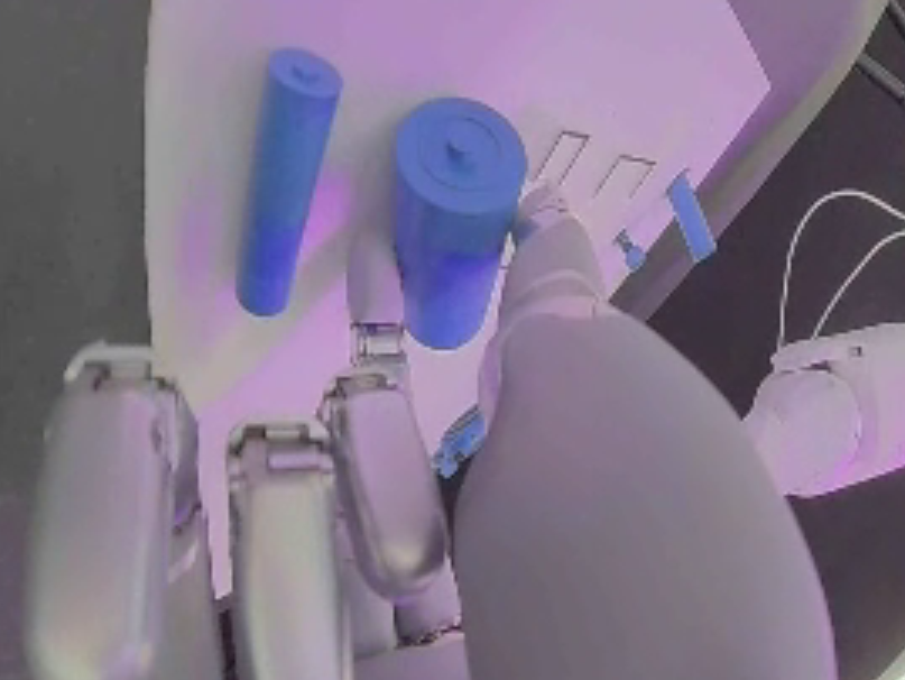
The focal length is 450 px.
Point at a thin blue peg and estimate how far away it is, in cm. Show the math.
Location: (284, 173)
Endpoints: (265, 313), (308, 54)
Span in the image = √((308 - 265)² + (313 - 54)²) = 263 px
True span ≈ 4.7 cm
Distance from the camera = focal length × true span / span in the image = 450 × 4.7 / 263 = 8.0 cm
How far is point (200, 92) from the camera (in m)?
0.068
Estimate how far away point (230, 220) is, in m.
0.093
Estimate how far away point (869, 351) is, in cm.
29.9
